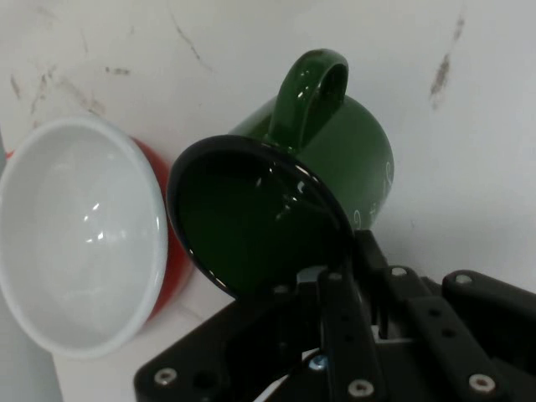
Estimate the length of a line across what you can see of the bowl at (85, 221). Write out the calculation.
True span ≈ 14.2 cm
Edges: (73, 117), (91, 357)
Span in pixels = sqrt((91 - 73)^2 + (357 - 117)^2) = 241 px
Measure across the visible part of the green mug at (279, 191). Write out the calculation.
True span ≈ 10.4 cm
Edges: (193, 262), (373, 116)
Span in pixels = sqrt((373 - 193)^2 + (262 - 116)^2) = 232 px
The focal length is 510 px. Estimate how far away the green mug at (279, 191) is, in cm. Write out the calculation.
Distance = focal length * true span / span in pixels = 510 * 10.4 / 232 = 22.9 cm
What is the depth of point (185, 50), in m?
0.348
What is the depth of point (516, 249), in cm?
25.2
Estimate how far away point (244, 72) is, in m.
0.326
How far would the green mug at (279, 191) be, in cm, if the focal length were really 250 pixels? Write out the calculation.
Distance = focal length * true span / span in pixels = 250 * 10.4 / 232 = 11.2 cm
